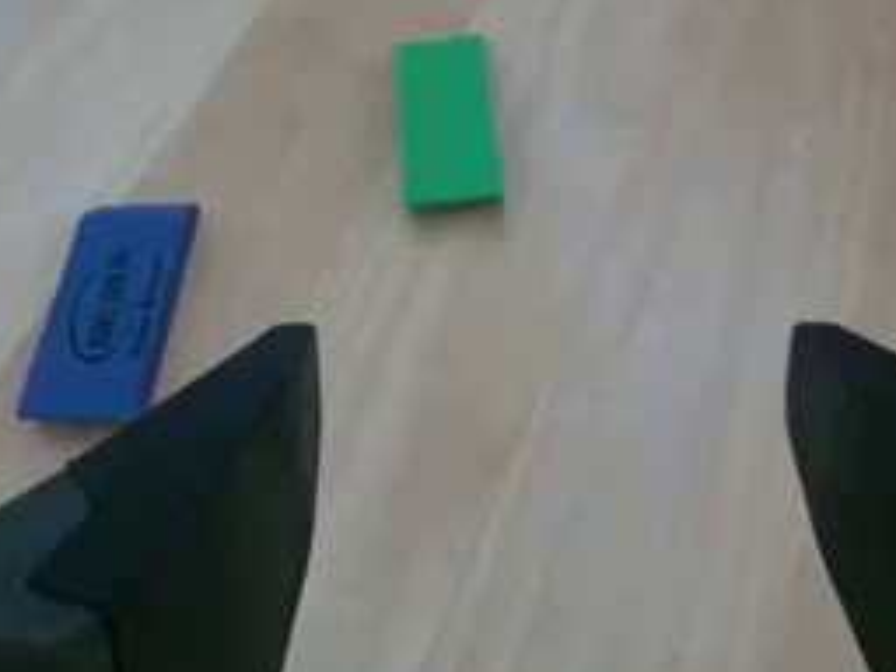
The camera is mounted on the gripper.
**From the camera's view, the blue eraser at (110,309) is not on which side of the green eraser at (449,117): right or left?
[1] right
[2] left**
[1] right

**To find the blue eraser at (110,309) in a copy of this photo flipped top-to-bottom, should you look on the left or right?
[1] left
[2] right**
[1] left

